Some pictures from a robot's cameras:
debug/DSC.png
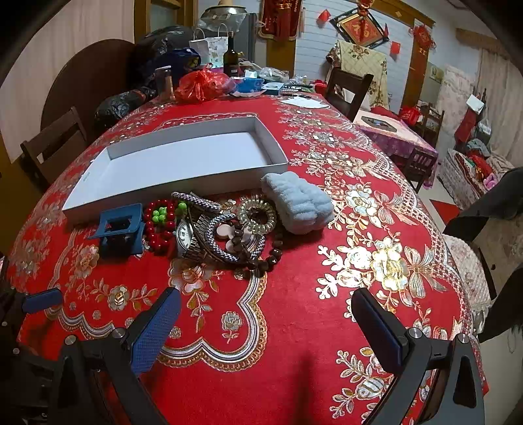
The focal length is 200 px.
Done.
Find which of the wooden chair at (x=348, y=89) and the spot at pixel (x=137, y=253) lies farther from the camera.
Ranking the wooden chair at (x=348, y=89) and the spot at pixel (x=137, y=253) by depth, the farther comes out as the wooden chair at (x=348, y=89).
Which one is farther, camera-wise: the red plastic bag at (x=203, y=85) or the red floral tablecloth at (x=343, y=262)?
Of the two, the red plastic bag at (x=203, y=85) and the red floral tablecloth at (x=343, y=262), the farther is the red plastic bag.
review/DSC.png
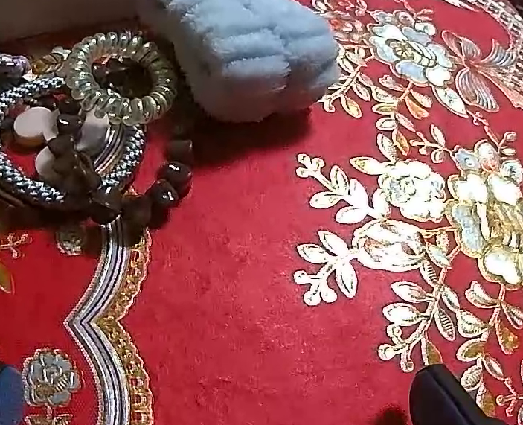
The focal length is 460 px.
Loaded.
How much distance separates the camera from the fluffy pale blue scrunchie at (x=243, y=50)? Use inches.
The range from the camera to the fluffy pale blue scrunchie at (x=243, y=50) is 5.6 in.
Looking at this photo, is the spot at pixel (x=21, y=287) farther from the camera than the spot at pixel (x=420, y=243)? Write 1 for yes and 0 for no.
0
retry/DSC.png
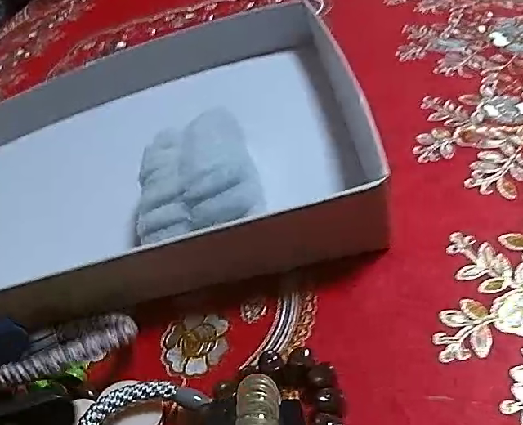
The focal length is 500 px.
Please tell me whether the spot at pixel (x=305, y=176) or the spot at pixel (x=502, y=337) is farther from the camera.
Looking at the spot at pixel (x=305, y=176) and the spot at pixel (x=502, y=337), the one further back is the spot at pixel (x=305, y=176).
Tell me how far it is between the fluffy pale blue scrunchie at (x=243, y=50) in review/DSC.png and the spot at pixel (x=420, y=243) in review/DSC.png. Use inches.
As the crow flies, the fluffy pale blue scrunchie at (x=243, y=50) in review/DSC.png to the spot at pixel (x=420, y=243) in review/DSC.png is 3.4 in.
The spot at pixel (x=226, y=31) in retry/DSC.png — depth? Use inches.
The estimated depth of the spot at pixel (x=226, y=31) in retry/DSC.png from the camera is 13.3 in.
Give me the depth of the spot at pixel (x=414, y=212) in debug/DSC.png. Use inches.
The distance from the camera to the spot at pixel (x=414, y=212) in debug/DSC.png is 9.5 in.
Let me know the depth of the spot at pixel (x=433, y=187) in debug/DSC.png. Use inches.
The z-distance from the camera to the spot at pixel (x=433, y=187) in debug/DSC.png is 67.4 in.
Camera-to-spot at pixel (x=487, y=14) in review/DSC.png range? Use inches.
Measured from the camera, the spot at pixel (x=487, y=14) in review/DSC.png is 10.8 in away.
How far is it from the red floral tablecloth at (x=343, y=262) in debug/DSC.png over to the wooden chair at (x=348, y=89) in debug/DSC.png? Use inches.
The distance of the red floral tablecloth at (x=343, y=262) in debug/DSC.png from the wooden chair at (x=348, y=89) in debug/DSC.png is about 33.1 in.
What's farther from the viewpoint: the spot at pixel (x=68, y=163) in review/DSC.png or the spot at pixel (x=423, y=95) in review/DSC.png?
From the camera's viewpoint, the farther of the spot at pixel (x=68, y=163) in review/DSC.png and the spot at pixel (x=423, y=95) in review/DSC.png is the spot at pixel (x=423, y=95) in review/DSC.png.
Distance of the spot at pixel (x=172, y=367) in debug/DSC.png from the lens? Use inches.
Seen from the camera, the spot at pixel (x=172, y=367) in debug/DSC.png lies at a depth of 4.6 in.
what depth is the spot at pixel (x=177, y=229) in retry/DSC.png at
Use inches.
Seen from the camera, the spot at pixel (x=177, y=229) in retry/DSC.png lies at a depth of 7.4 in.
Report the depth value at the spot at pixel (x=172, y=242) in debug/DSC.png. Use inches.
The camera sees the spot at pixel (x=172, y=242) in debug/DSC.png at a depth of 7.7 in.
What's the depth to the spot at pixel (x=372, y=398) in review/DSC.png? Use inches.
The distance from the camera to the spot at pixel (x=372, y=398) in review/DSC.png is 4.7 in.
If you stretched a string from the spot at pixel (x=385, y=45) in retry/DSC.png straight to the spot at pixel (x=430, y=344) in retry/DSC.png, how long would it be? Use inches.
Measured in 3D, the distance from the spot at pixel (x=385, y=45) in retry/DSC.png to the spot at pixel (x=430, y=344) in retry/DSC.png is 9.0 in.
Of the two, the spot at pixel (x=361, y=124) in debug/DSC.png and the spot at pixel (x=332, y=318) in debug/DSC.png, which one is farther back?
Of the spot at pixel (x=361, y=124) in debug/DSC.png and the spot at pixel (x=332, y=318) in debug/DSC.png, the one with the larger depth is the spot at pixel (x=361, y=124) in debug/DSC.png.
